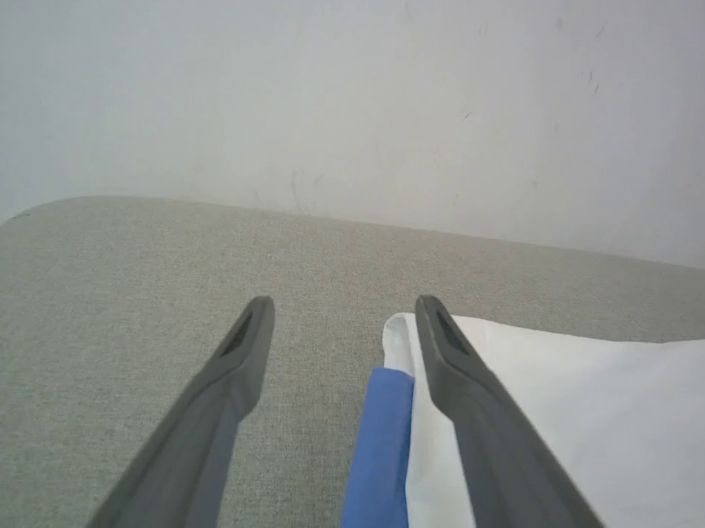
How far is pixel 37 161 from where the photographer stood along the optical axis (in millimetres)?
524

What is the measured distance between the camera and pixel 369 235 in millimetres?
408

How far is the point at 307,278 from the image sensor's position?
0.307 m

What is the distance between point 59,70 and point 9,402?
0.469 metres

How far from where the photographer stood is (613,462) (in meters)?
0.196

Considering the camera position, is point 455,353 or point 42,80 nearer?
point 455,353

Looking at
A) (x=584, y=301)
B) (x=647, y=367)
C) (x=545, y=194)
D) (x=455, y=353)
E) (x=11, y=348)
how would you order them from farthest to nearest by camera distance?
(x=545, y=194)
(x=584, y=301)
(x=647, y=367)
(x=11, y=348)
(x=455, y=353)

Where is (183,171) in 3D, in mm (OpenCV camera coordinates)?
(-255, -139, 550)

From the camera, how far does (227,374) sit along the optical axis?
2.95 inches

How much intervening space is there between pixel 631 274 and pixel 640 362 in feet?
0.719

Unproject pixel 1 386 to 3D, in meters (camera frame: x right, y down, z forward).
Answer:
(-0.195, 0.068, 0.191)

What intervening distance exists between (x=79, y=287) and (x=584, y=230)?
0.746 m

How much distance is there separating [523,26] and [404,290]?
40.8 cm

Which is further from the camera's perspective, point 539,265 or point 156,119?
point 156,119

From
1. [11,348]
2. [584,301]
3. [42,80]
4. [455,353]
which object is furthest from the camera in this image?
[42,80]

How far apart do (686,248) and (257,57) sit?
85.9cm

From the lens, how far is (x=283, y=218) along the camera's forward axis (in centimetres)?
41.6

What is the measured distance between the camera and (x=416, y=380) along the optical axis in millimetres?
212

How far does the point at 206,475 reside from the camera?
2.33 inches

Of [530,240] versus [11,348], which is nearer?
[11,348]

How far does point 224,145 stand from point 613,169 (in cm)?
62.6

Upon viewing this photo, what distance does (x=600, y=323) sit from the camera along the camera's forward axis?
1.038 ft

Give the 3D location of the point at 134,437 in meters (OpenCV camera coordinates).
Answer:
(-0.110, 0.088, 0.176)
